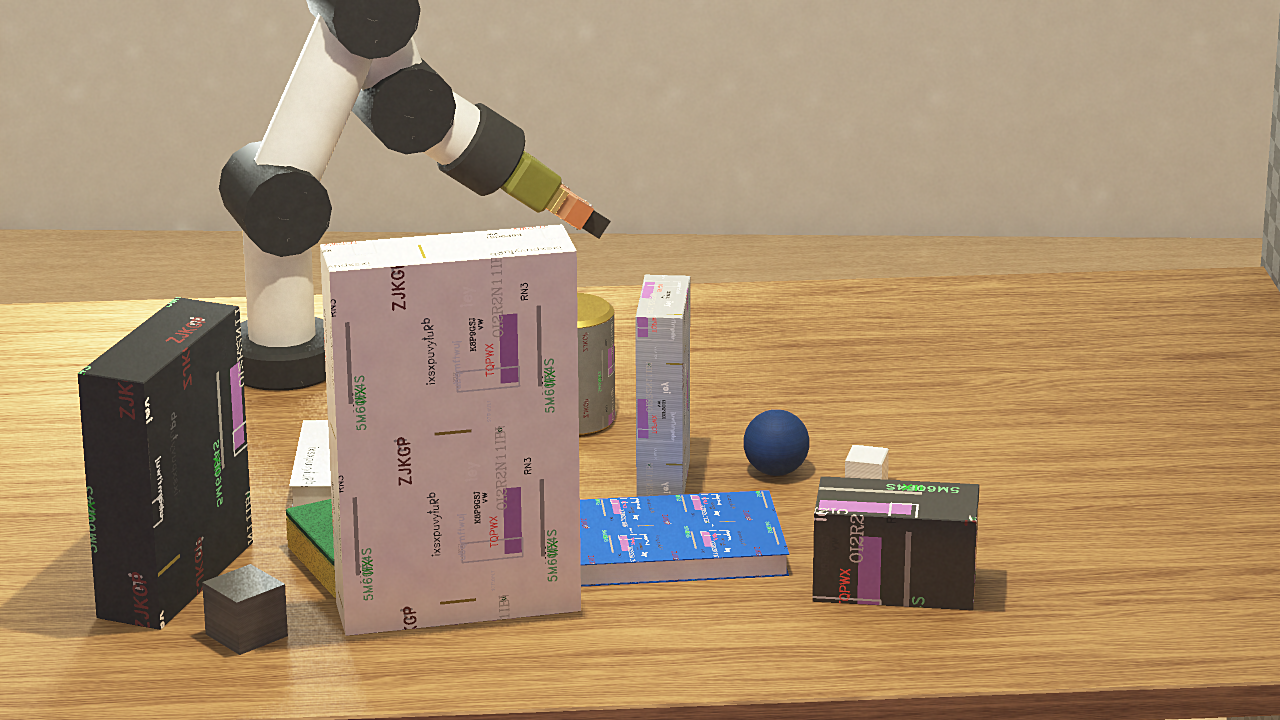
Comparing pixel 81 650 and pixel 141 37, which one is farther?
pixel 141 37

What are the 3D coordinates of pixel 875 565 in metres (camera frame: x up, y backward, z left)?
(-0.162, -2.647, -0.185)

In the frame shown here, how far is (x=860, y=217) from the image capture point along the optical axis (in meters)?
5.92

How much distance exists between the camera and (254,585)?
2.60 metres

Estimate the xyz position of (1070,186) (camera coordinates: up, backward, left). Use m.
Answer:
(0.304, -5.887, -0.753)

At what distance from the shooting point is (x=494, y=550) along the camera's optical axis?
261.5 centimetres

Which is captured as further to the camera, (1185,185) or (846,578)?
(1185,185)

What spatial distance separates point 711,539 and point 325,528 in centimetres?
31.2

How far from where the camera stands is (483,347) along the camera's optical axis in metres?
2.54

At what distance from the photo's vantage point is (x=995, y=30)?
18.952 ft

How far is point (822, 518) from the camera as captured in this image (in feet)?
8.65

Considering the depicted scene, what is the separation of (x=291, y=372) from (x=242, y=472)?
12.56 inches

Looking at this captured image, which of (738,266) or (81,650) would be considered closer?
(81,650)

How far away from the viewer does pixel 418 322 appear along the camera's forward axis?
8.286 ft

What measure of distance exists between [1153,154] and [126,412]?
11.692 feet

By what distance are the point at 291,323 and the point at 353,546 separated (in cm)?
49.6

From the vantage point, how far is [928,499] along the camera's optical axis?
8.713 feet

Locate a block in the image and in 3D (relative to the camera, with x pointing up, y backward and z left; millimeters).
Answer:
(245, 609), at (-191, -2580, 303)
